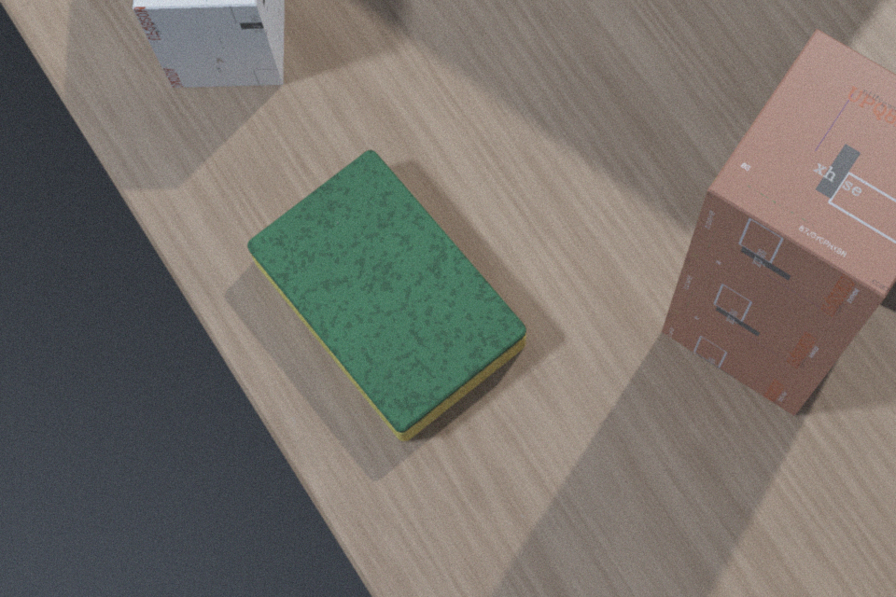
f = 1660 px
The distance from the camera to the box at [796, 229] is 569 millimetres.
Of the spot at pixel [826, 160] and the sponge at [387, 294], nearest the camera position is the spot at pixel [826, 160].
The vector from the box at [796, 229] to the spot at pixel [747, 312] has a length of 96 millimetres.
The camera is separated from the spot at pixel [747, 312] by 660 millimetres.
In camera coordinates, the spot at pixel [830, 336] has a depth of 626 millimetres.
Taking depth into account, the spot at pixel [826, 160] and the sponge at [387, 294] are 233 millimetres apart.
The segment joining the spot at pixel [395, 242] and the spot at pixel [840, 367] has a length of 209 millimetres.
